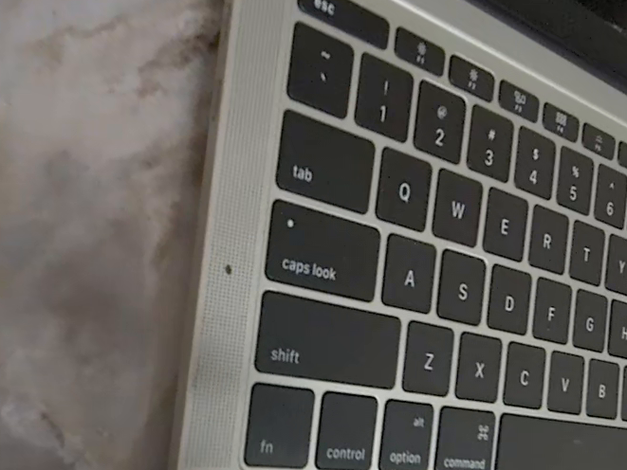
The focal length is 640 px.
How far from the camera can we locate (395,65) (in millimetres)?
164

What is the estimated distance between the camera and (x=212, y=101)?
0.137 metres

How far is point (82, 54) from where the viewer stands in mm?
122

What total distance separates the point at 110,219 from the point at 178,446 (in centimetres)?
4.4

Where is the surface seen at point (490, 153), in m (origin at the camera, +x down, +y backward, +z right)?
(-0.019, -0.182, 0.046)

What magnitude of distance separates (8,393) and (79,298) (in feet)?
0.068

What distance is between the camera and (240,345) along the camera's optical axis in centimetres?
13.1

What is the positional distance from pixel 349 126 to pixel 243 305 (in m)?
0.048

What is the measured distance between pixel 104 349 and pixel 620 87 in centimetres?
18.2

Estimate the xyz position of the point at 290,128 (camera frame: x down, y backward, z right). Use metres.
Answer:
(-0.021, -0.143, -0.006)

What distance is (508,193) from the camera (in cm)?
18.5

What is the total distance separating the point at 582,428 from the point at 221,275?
13.0 cm

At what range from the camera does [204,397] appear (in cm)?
12.6

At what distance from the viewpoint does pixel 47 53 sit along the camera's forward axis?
0.118m

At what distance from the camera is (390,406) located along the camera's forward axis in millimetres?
154

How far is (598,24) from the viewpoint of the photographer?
199mm

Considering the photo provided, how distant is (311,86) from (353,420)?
0.071 metres

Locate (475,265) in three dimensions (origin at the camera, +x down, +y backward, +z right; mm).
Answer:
(9, -175, 41)
